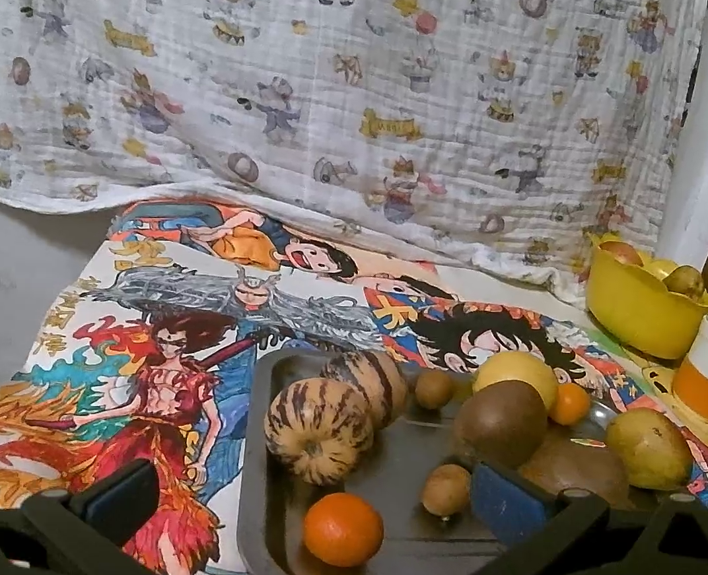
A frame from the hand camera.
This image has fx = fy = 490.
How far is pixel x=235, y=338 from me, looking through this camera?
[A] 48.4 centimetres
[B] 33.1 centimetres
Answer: [B]
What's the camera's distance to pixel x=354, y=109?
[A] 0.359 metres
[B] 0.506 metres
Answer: [B]
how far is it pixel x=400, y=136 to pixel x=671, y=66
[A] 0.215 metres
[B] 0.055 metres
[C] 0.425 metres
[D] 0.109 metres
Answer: [C]
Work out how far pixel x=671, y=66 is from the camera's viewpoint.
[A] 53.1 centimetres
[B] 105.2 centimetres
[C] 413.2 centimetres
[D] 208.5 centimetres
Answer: [A]
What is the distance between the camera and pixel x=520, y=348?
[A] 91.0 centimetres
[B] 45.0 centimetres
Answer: [B]
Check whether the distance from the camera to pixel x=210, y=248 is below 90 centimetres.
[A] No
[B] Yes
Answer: [B]
